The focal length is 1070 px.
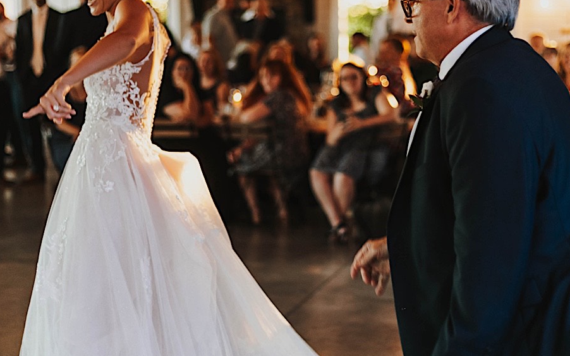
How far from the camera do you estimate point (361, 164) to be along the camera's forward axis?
7.34m

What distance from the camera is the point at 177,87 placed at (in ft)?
27.7

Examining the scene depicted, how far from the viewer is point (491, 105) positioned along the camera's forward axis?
1.77 metres

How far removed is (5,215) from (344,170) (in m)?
2.91

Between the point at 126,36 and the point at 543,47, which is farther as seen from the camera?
the point at 543,47

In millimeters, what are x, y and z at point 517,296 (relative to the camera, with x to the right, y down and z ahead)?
(396, 201, 1825)

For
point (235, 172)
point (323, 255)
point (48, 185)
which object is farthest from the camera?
point (48, 185)

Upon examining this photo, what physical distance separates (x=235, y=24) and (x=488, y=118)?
51.7ft

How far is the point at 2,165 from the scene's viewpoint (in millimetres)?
10437

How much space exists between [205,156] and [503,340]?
6230 mm

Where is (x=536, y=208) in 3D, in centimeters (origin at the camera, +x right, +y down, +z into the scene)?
(44, 5, 186)

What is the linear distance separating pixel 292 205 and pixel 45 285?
5043mm

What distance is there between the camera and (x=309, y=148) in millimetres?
8401

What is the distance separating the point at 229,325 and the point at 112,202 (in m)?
0.55

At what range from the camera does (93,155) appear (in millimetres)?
3367

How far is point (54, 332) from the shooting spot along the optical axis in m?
3.14

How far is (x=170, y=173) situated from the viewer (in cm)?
355

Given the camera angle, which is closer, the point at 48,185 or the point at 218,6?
the point at 48,185

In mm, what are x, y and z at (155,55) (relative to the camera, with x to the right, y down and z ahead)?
(-421, -398, 3469)

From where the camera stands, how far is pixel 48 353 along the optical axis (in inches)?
123

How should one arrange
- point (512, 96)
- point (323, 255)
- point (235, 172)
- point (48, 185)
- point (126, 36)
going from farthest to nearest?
1. point (48, 185)
2. point (235, 172)
3. point (323, 255)
4. point (126, 36)
5. point (512, 96)

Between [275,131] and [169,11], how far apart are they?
11967 mm

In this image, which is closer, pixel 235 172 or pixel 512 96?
pixel 512 96
